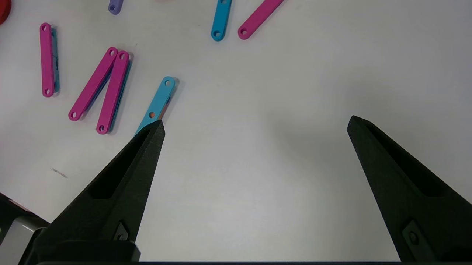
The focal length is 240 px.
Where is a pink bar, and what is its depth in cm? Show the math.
Position in the image: (99, 76)
Edges: (72, 120), (116, 48)
Span in the image = √((116 − 72)² + (120 − 48)²) = 84 px
Real span ≈ 12.9 cm
Depth = focal length × real span / span in the image = 240 × 12.9 / 84 = 36.9 cm
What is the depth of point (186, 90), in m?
0.340
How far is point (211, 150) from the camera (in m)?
0.320
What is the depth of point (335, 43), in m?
0.305
